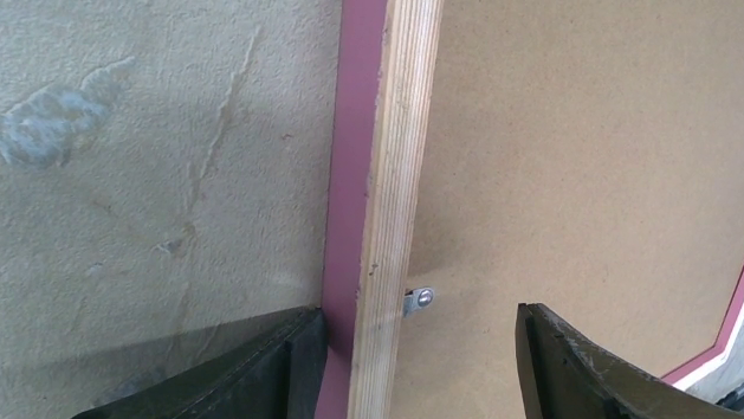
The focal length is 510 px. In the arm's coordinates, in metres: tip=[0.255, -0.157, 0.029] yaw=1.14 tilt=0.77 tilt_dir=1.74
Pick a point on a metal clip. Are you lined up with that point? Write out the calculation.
Metal clip: at (420, 297)
Spot straight below the gripper: (407, 305)
Gap right in the image ≈ 0.012 m
Gap up in the image ≈ -0.007 m
Image right, in the arm's axes = (cos(yaw), sin(yaw)) = (cos(1.14), sin(1.14)) = (0.418, 0.909)
Image up, in the arm's axes = (-sin(yaw), cos(yaw)) = (-0.909, 0.418)
Move = gap right × image right + gap up × image up = 0.012 × (0.418, 0.909) + (-0.007) × (-0.909, 0.418) = (0.011, 0.008) m
New position = tip + move = (0.255, -0.157) + (0.011, 0.008) = (0.266, -0.149) m
Length of the move = √(0.011² + 0.008²) = 0.014 m
Lined up (within 0.02 m)? 0.014 < 0.02, so yes
